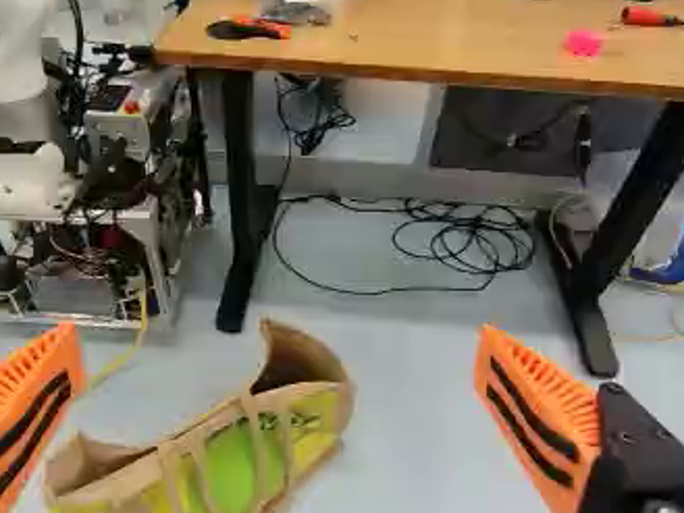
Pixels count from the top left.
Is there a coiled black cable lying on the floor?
Yes, a coiled black cable is lying on the floor.
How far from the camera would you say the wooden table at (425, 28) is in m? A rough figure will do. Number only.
0.9
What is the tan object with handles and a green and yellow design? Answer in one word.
Bag
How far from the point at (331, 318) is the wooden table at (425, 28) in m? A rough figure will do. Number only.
0.7
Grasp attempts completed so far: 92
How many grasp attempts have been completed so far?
So far, 92 grasp attempts have been completed.
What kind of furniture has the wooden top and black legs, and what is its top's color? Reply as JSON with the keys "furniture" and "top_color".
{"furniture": "table", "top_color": "brown"}
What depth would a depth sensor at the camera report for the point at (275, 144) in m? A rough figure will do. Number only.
1.6
